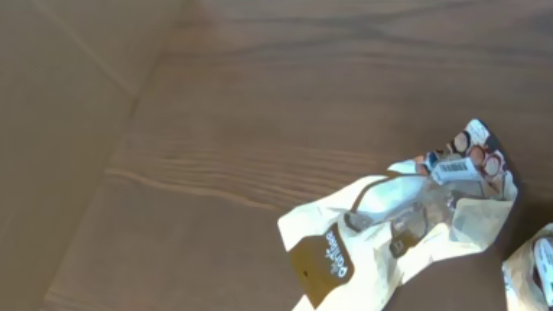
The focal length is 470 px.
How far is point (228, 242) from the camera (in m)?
0.530
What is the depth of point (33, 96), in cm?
57.8
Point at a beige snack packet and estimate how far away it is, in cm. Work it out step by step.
Pixel: (419, 214)
Endpoints: (302, 286), (513, 180)
Apparent size = sqrt((513 - 302)**2 + (286 - 180)**2) = 236 px
Actual size ~ 20.7 cm
Depth = focal length * actual size / apparent size = 470 * 20.7 / 236 = 41.2 cm
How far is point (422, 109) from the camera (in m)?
0.503
